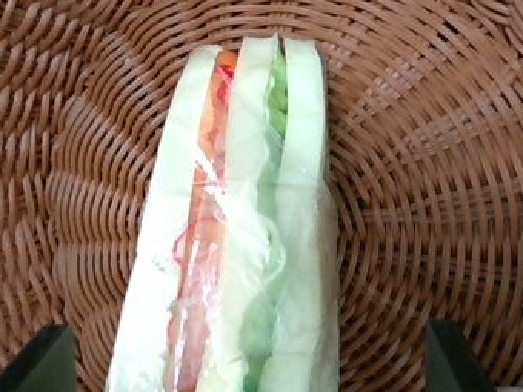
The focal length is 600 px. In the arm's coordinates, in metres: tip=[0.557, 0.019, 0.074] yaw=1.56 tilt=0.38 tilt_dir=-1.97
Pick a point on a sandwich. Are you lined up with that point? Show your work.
Sandwich: at (239, 271)
Going straight down, the gripper lands at: (246, 302)
Offset right in the image ~ 0.005 m
Offset up in the image ~ 0.012 m
Image right, in the arm's axes = (cos(yaw), sin(yaw)) = (cos(1.56), sin(1.56)) = (0.011, 1.000)
Image up, in the arm's axes = (-sin(yaw), cos(yaw)) = (-1.000, 0.011)
Move = offset right * image right + offset up * image up = 0.005 * (0.011, 1.000) + 0.012 * (-1.000, 0.011) = (-0.012, 0.005) m
Goal = tip + move = (0.557, 0.019) + (-0.012, 0.005) = (0.545, 0.024) m
Length of the move = sqrt((-0.012)**2 + 0.005**2) = 0.013 m
Lined up (within 0.02 m)? 0.013 < 0.02, so yes
